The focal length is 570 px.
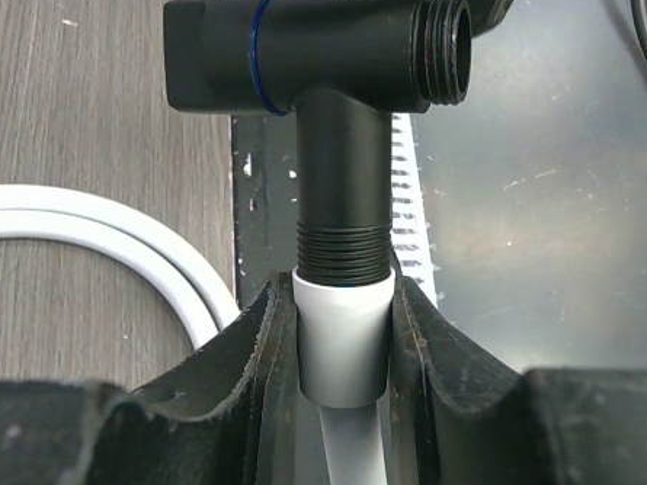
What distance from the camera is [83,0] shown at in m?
0.351

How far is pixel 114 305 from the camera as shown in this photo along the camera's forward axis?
303 mm

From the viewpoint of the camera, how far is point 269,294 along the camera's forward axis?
0.126 meters

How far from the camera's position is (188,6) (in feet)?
0.385

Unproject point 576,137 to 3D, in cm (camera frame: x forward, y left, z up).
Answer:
(45.6, -20.9, 8.7)

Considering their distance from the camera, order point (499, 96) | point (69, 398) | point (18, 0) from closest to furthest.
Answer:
point (69, 398) < point (18, 0) < point (499, 96)

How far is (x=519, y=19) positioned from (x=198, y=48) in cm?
44.0

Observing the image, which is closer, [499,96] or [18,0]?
[18,0]

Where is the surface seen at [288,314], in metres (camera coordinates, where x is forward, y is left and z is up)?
(0.116, 0.007, -0.014)

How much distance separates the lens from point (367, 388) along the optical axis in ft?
0.407

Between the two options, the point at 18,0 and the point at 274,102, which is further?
the point at 18,0

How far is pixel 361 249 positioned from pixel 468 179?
309mm

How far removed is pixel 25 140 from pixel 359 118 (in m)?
0.269

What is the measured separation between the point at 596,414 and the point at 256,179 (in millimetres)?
328

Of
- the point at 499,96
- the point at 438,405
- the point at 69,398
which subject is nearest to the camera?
the point at 69,398

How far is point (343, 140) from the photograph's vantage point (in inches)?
4.28

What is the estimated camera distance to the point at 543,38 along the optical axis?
0.481m

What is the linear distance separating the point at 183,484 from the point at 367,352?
2.71 inches

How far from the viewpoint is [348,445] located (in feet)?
0.437

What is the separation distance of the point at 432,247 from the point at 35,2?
0.943 feet

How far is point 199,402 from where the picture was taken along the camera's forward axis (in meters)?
0.070

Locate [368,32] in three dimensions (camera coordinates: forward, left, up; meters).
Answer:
(0.101, -0.008, 0.038)

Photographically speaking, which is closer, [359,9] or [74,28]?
[359,9]
